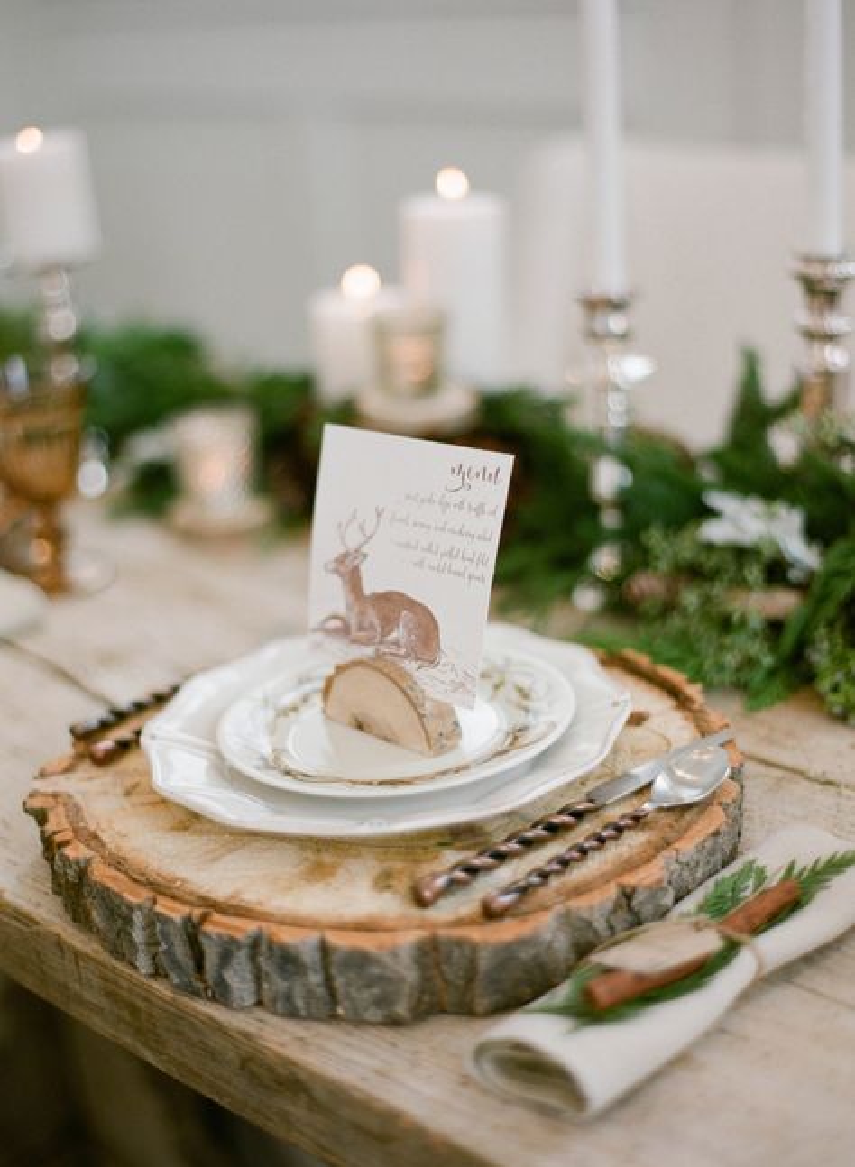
how long the wood slice charger in real life
I need it in centimetres. Answer: 34.3 cm
will need to grip the menu card, how wide is it
I need it in centimetres. Answer: 10.2 cm
Quick one: depth of the wood slice charger? I need it in centimetres. Answer: 110.8 cm
Please estimate the real-world length of the silver candlestick holder at 610,422, taking its longest visible dimension. I need it in centimetres. Answer: 22.4 cm
